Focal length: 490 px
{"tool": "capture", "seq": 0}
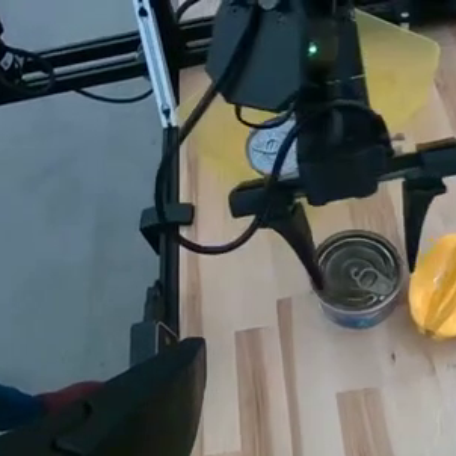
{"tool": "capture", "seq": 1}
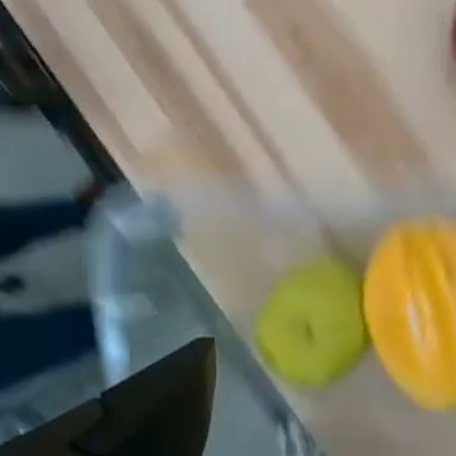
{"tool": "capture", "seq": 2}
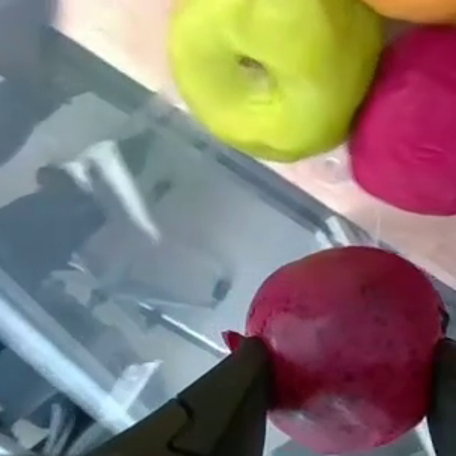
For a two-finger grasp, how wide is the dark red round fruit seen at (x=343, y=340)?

36 mm

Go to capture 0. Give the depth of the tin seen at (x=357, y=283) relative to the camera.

431 mm

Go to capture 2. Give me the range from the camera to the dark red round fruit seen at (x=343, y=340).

91 mm

